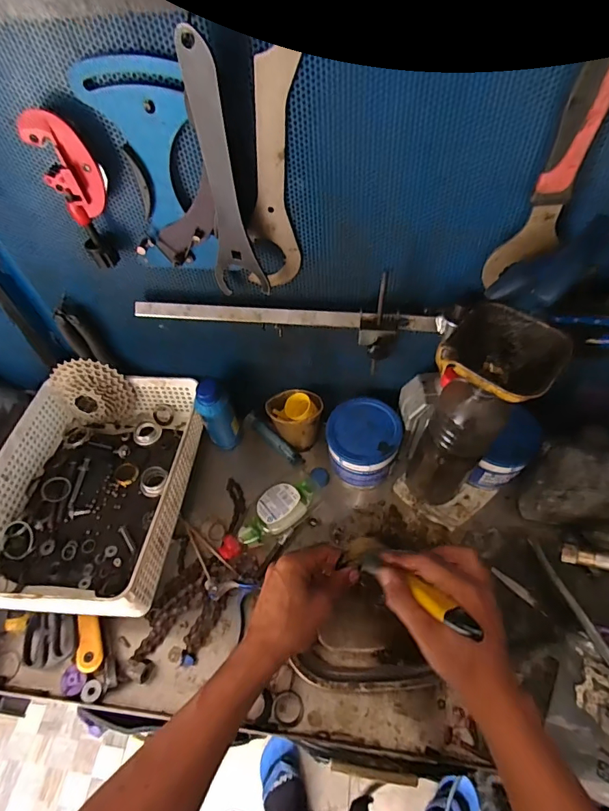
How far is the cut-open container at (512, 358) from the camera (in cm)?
41.8
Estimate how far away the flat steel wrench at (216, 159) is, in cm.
41.0
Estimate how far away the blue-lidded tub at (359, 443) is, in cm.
65.4
